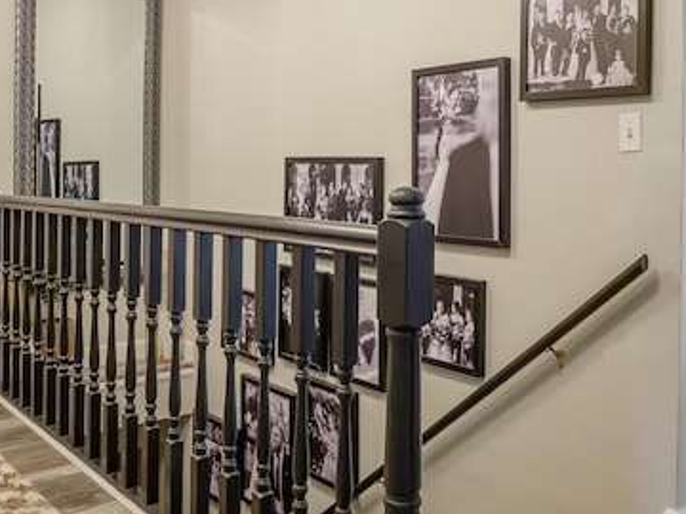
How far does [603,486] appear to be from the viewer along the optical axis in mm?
2316

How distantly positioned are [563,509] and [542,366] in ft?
1.49

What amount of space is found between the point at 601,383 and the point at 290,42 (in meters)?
2.20

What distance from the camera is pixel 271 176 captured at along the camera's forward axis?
12.3ft

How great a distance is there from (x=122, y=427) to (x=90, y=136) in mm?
2181

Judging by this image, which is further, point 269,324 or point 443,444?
point 443,444

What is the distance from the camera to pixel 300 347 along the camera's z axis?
1.55m

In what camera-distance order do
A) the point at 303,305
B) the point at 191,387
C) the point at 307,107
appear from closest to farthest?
1. the point at 303,305
2. the point at 307,107
3. the point at 191,387

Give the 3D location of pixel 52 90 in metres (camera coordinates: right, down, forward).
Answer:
(-1.56, -0.90, 3.90)

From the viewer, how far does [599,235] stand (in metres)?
2.28

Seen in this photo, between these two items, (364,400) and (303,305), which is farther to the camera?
(364,400)

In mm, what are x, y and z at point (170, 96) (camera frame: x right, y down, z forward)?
(-1053, -991, 4407)

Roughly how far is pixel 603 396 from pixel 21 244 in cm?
238

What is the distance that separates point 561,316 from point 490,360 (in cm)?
37

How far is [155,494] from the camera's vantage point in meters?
2.20

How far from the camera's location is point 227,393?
180 cm

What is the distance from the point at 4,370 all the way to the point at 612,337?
264 centimetres

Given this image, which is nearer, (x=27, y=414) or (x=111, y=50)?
(x=27, y=414)

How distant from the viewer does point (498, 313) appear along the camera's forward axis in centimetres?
263

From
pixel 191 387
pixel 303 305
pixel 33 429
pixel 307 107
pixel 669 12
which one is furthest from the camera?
pixel 191 387

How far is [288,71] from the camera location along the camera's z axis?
358 centimetres

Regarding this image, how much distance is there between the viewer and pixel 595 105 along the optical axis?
2256 mm

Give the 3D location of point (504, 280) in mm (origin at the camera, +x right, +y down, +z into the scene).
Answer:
(578, 81, 2600)
